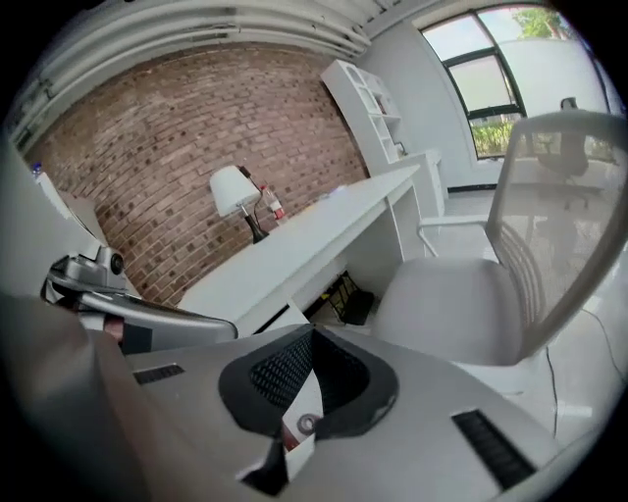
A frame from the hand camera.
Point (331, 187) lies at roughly 122.3 centimeters from the camera.
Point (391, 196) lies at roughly 54.0 centimeters from the camera.
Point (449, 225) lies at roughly 44.6 centimeters from the camera.
